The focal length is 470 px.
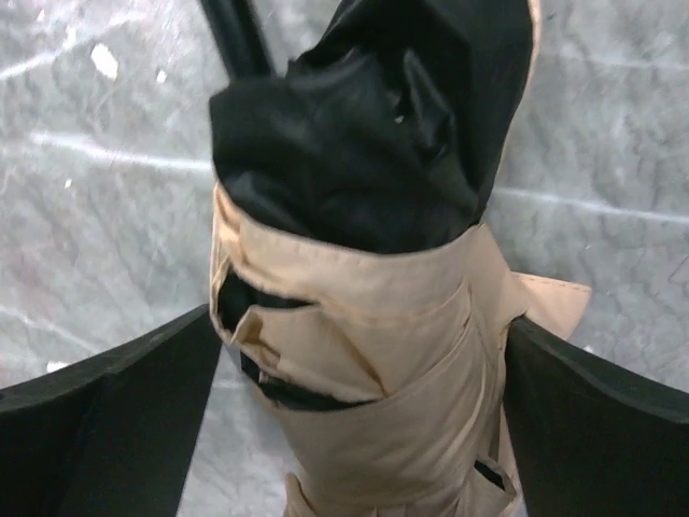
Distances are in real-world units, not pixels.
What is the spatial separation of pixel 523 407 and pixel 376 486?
0.146 feet

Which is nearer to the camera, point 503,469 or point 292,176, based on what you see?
point 292,176

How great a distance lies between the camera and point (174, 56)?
0.13m

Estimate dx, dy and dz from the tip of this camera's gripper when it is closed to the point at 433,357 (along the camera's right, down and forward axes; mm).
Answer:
(18, 6, -37)

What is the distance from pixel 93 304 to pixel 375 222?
109 millimetres

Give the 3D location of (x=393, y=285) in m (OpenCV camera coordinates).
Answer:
(0.011, 0.006, 0.103)

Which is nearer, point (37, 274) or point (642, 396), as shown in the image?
point (642, 396)

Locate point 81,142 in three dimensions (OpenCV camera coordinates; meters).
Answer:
(-0.076, -0.034, 0.139)

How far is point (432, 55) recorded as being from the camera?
9.4 cm

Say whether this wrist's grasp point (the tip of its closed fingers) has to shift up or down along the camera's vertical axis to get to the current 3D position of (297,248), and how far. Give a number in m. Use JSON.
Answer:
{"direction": "up", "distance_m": 0.020}

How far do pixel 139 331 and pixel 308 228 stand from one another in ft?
0.30

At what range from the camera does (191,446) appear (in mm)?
126

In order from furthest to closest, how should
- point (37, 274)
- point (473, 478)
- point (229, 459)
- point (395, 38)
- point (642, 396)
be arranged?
1. point (229, 459)
2. point (37, 274)
3. point (473, 478)
4. point (395, 38)
5. point (642, 396)

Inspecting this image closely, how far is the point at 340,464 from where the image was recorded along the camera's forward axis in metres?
0.12

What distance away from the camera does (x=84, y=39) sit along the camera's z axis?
0.422ft

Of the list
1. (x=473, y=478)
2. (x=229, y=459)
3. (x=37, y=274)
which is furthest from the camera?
(x=229, y=459)

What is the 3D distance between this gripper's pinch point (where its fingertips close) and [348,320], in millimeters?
45

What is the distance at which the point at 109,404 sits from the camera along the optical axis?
0.289 ft

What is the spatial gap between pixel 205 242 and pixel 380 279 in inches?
2.74

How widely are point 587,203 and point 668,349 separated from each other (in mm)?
62

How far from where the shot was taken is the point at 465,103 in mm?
97

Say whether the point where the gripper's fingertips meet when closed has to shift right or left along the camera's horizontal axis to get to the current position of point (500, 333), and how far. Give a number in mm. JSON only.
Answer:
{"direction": "right", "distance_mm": 41}

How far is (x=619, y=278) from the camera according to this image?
0.14 metres

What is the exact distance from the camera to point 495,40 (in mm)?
96

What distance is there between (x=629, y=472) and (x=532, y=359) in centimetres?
4.2

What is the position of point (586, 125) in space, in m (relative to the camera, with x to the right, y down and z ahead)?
(0.068, -0.037, 0.127)

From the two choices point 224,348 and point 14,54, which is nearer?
point 14,54
